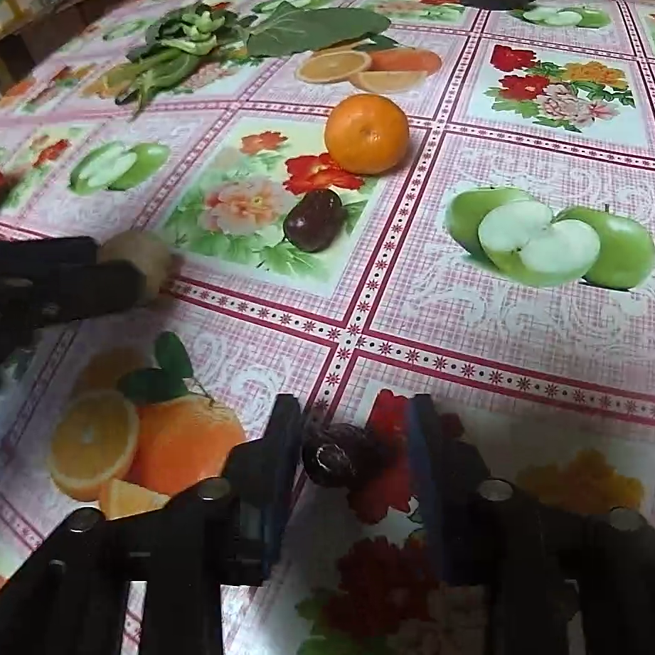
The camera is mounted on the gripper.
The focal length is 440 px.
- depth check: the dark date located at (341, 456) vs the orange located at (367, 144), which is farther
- the orange
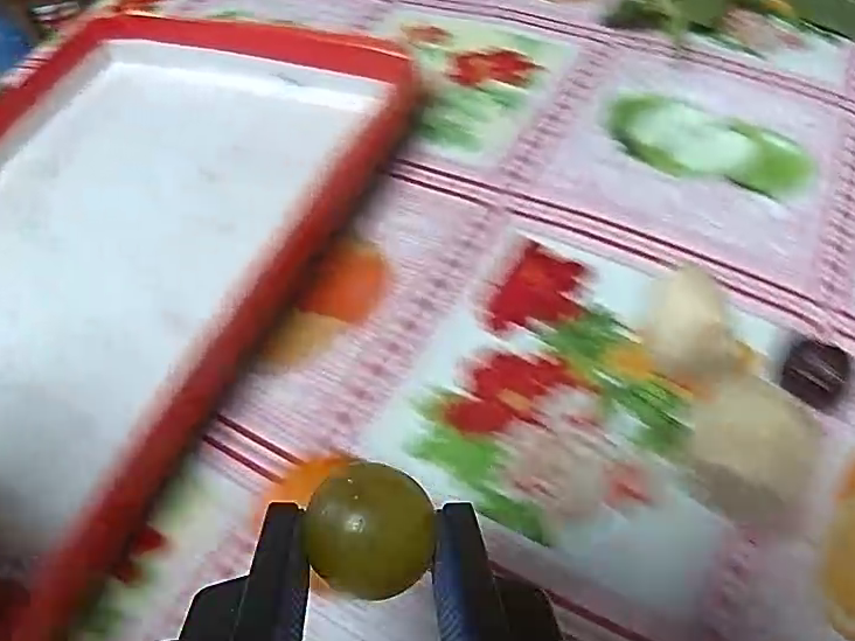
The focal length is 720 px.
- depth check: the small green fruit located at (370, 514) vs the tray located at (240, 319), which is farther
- the tray
